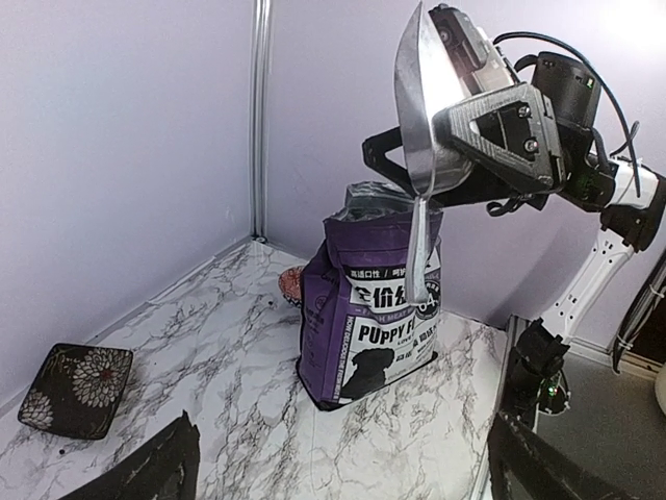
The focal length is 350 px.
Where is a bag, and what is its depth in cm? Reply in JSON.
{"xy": [366, 339], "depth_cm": 45.5}
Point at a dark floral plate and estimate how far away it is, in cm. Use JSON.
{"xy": [73, 400], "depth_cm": 44.4}
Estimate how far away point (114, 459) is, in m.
0.39
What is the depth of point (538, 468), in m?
0.06
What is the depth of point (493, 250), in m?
0.72
